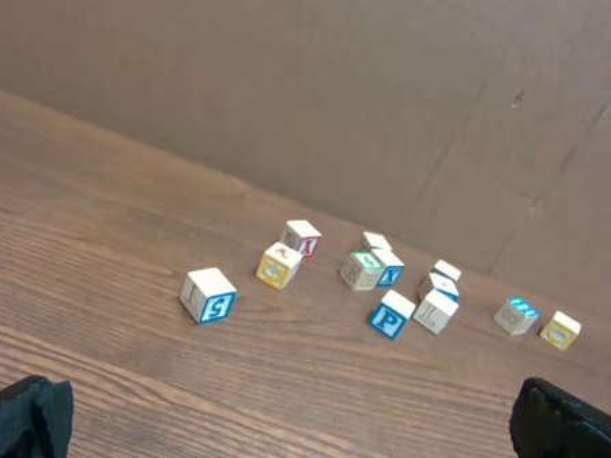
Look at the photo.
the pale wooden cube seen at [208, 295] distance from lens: 340 mm
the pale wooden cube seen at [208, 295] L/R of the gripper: left
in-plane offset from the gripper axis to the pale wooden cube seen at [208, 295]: 50 mm to the left, 111 mm down
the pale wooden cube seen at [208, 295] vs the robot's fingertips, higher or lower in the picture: higher
